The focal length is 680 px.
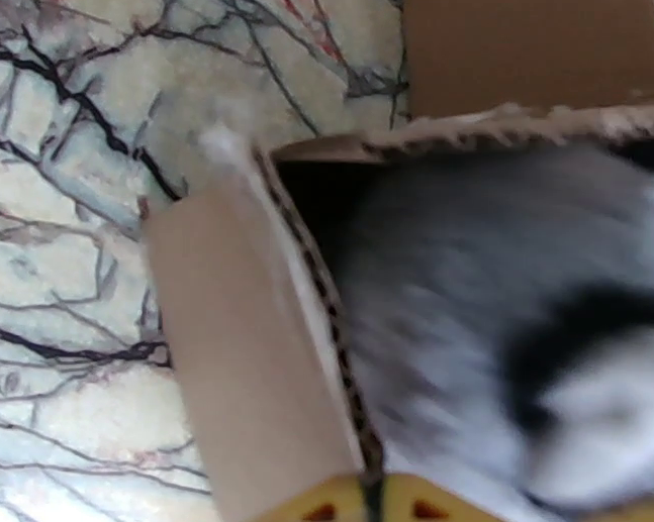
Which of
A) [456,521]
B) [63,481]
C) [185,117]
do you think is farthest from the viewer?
[185,117]

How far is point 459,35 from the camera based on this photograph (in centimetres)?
33.3

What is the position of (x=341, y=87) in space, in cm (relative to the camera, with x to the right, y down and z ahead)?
(0.7, -9.1, 35.0)

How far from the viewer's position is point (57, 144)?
0.272 m

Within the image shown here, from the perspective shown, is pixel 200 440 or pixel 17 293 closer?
pixel 17 293

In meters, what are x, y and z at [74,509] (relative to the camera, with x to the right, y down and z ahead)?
(-0.117, 0.118, 0.279)

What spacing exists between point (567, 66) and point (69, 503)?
30.0cm

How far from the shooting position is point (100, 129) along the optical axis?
28.2 centimetres

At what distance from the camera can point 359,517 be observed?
80mm

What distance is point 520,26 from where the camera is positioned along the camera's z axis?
0.298 meters

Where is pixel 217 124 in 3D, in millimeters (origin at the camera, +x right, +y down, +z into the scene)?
(-52, -64, 313)

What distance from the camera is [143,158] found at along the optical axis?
294mm

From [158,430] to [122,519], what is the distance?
4.9 centimetres

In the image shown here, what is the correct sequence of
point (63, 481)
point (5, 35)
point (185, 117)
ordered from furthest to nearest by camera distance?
1. point (185, 117)
2. point (63, 481)
3. point (5, 35)

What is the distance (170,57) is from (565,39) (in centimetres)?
18.1

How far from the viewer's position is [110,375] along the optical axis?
0.289 m

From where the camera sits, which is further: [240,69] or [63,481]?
[240,69]

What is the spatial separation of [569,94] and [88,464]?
273 mm

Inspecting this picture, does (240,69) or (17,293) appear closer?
(17,293)

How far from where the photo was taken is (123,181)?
290 mm

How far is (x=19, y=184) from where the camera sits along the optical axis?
263mm

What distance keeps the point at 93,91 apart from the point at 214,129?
0.062 metres

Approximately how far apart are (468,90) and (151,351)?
0.202m
